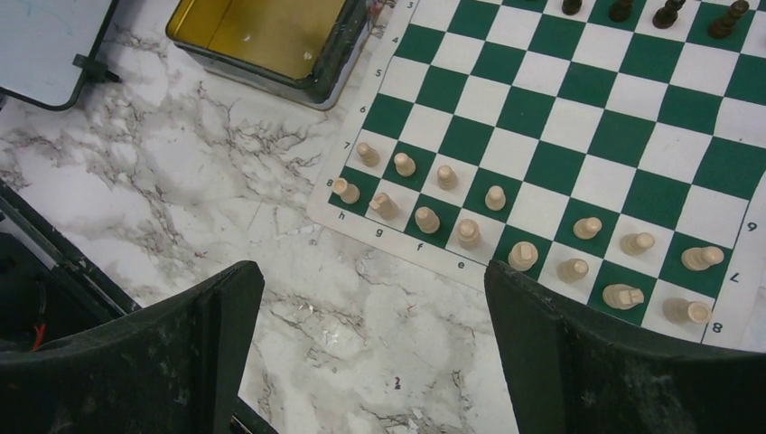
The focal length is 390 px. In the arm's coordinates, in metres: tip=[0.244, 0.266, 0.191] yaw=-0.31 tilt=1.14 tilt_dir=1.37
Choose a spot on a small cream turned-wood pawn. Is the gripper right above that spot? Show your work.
Small cream turned-wood pawn: at (700, 257)
Spot straight below the gripper: (431, 296)
Gap right in the image ≈ 0.182 m
Gap up in the image ≈ 0.019 m
Image right, in the arm's axes = (cos(yaw), sin(yaw)) = (cos(-0.31), sin(-0.31)) = (0.952, -0.305)
Image up, in the arm's axes = (-sin(yaw), cos(yaw)) = (0.305, 0.952)
Move = gap right × image right + gap up × image up = 0.182 × (0.952, -0.305) + 0.019 × (0.305, 0.952) = (0.179, -0.037) m
New position = tip + move = (0.244, 0.266) + (0.179, -0.037) = (0.423, 0.229) m
Distance to move = √(0.179² + (-0.037)²) = 0.183 m
Lined up (within 0.02 m)? 0.183 ≥ 0.02, so no
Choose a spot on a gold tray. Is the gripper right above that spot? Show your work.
Gold tray: at (269, 33)
Spot straight below the gripper: (431, 296)
Gap right in the image ≈ -0.154 m
Gap up in the image ≈ 0.268 m
Image right, in the arm's axes = (cos(yaw), sin(yaw)) = (cos(-0.31), sin(-0.31)) = (0.952, -0.305)
Image up, in the arm's axes = (-sin(yaw), cos(yaw)) = (0.305, 0.952)
Move = gap right × image right + gap up × image up = -0.154 × (0.952, -0.305) + 0.268 × (0.305, 0.952) = (-0.065, 0.302) m
New position = tip + move = (0.244, 0.266) + (-0.065, 0.302) = (0.179, 0.568) m
Distance to move = √((-0.065)² + 0.302²) = 0.309 m
Lined up (within 0.02 m)? 0.309 ≥ 0.02, so no
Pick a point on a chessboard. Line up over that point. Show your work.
Chessboard: at (549, 149)
Spot straight below the gripper: (431, 296)
Gap right in the image ≈ 0.101 m
Gap up in the image ≈ 0.112 m
Image right, in the arm's axes = (cos(yaw), sin(yaw)) = (cos(-0.31), sin(-0.31)) = (0.952, -0.305)
Image up, in the arm's axes = (-sin(yaw), cos(yaw)) = (0.305, 0.952)
Move = gap right × image right + gap up × image up = 0.101 × (0.952, -0.305) + 0.112 × (0.305, 0.952) = (0.130, 0.076) m
New position = tip + move = (0.244, 0.266) + (0.130, 0.076) = (0.374, 0.342) m
Distance to move = √(0.130² + 0.076²) = 0.151 m
Lined up before the move (within 0.02 m)? 0.151 ≥ 0.02, so no
